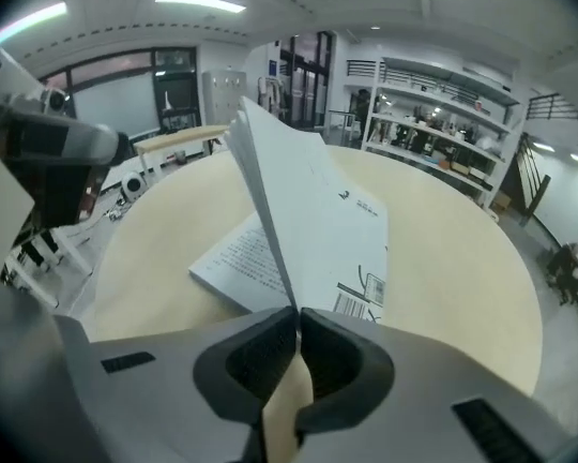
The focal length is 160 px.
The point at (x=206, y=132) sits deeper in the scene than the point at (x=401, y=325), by 1.11 metres.
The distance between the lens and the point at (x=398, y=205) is 0.32 metres.
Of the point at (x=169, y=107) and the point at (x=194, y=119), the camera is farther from the point at (x=194, y=119).
